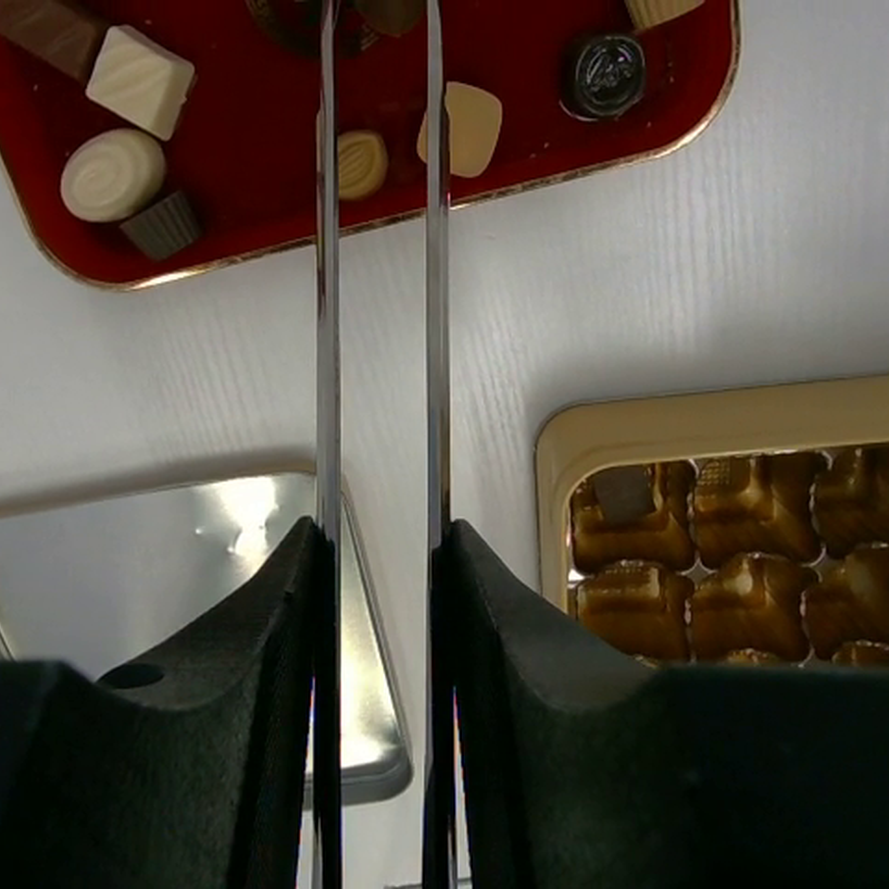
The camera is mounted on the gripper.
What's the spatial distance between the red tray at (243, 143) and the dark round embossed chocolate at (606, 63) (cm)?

Roughly 12.3 cm.

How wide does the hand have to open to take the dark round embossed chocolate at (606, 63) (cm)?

Roughly 2.5 cm.

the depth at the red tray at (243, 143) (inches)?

Roughly 10.0 in.

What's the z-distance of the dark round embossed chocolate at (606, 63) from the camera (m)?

Roughly 0.226 m.

